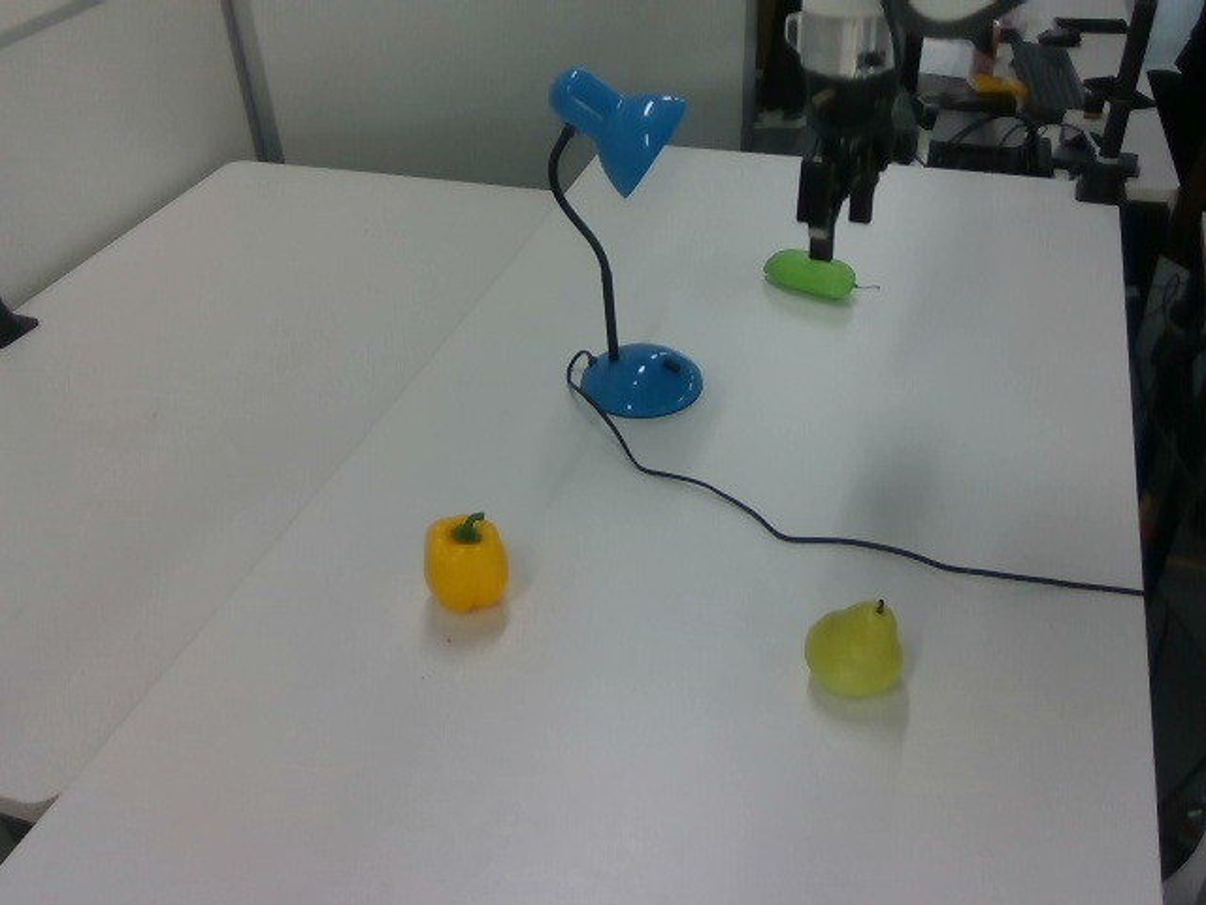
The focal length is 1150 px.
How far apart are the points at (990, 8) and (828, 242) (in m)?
0.266
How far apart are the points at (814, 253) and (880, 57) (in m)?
0.180
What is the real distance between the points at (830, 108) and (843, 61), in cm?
4.5
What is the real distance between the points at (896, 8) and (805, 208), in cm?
20.4
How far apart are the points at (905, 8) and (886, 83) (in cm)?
14.2
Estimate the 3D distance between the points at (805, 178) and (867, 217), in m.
0.139
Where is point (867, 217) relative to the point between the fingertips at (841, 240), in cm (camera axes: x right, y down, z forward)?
3.0, -2.6, 2.0
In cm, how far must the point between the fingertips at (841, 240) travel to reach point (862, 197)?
5.1
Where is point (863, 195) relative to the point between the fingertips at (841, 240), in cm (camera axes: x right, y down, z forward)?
2.4, -4.5, 1.0
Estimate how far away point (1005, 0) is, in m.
0.825
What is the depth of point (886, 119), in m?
1.009
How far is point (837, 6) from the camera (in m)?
0.939
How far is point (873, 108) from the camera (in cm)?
99.1
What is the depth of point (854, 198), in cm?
111.6
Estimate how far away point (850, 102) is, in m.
0.986
